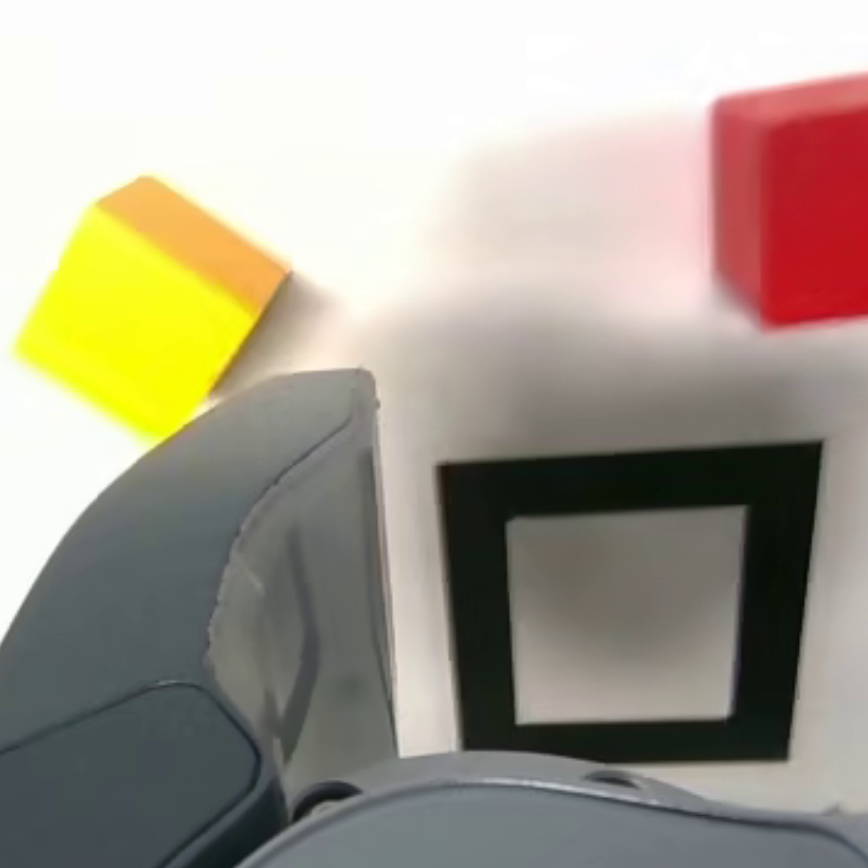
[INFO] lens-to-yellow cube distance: 19.4 centimeters
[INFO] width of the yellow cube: 4.0 centimeters
